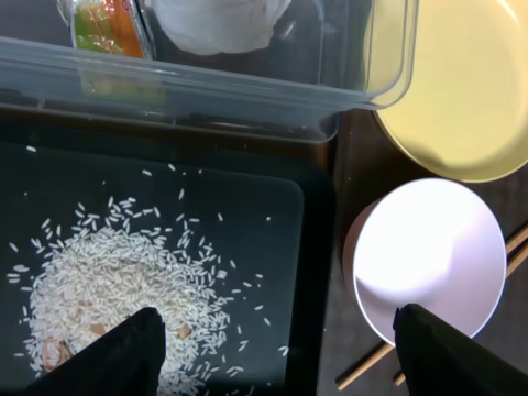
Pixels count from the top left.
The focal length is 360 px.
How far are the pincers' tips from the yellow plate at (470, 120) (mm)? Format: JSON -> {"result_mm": 284}
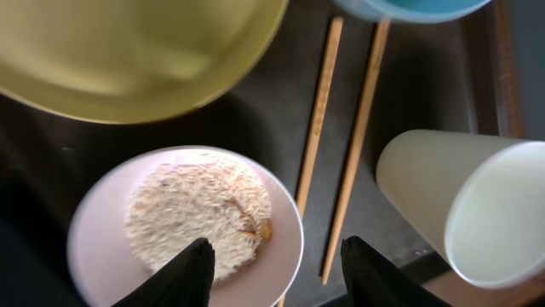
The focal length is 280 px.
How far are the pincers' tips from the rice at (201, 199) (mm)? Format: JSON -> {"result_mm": 100}
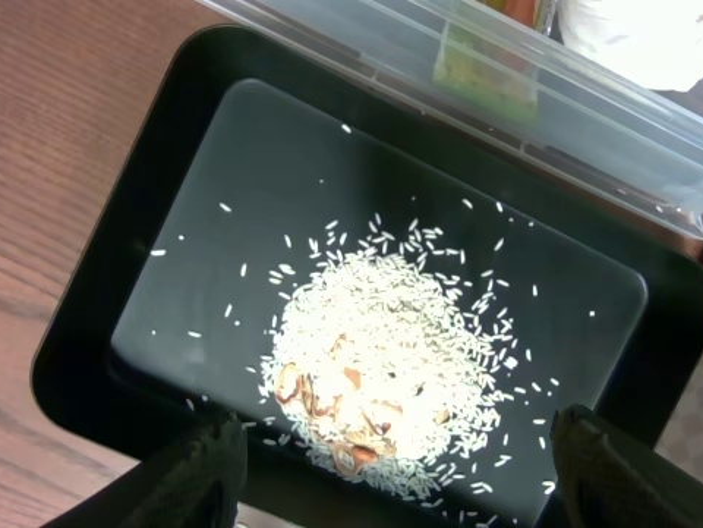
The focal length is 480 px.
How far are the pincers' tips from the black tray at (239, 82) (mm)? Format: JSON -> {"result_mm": 198}
